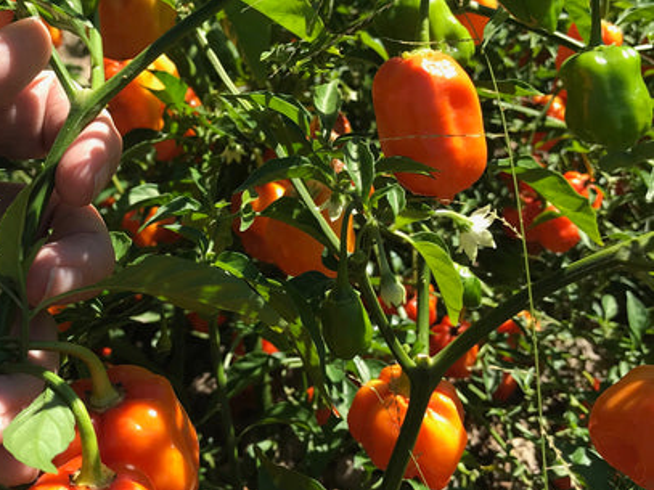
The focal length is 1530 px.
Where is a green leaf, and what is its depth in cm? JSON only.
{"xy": [185, 285], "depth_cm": 46.8}
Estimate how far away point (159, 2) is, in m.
0.594
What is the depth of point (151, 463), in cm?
50.4
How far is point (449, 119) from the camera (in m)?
0.527
